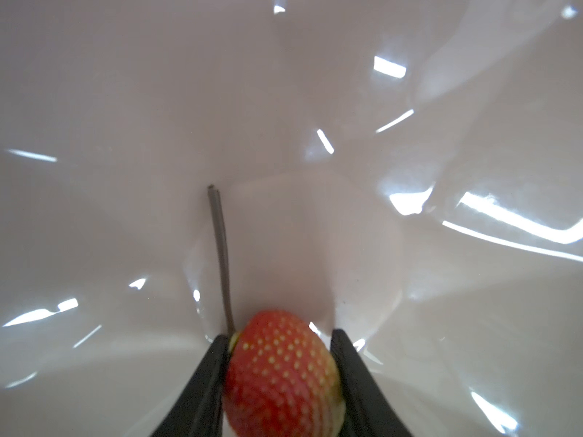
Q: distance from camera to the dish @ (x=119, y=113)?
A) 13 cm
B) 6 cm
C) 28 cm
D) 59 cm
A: B
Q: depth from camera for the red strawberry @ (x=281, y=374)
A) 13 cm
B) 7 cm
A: B
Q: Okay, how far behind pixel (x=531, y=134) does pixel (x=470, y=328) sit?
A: 2 cm.
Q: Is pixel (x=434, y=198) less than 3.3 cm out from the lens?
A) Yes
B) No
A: B
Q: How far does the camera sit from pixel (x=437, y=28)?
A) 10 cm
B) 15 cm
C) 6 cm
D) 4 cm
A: C
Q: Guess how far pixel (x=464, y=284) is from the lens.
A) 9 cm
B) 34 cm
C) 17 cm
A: A
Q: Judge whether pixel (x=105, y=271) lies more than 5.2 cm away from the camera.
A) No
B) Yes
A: B
